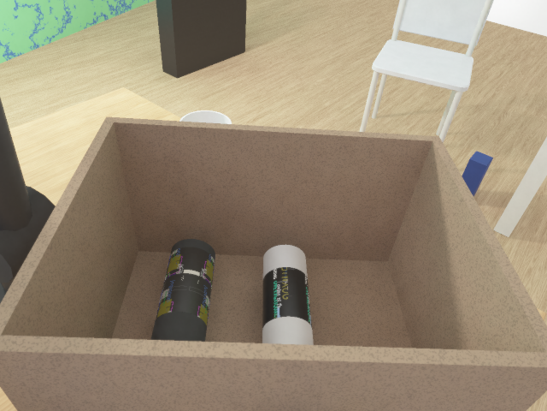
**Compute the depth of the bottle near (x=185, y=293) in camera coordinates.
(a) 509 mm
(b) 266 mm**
a

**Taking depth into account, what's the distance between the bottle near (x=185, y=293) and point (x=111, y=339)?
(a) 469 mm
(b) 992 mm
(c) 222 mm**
c

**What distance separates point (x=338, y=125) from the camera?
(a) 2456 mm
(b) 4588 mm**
a

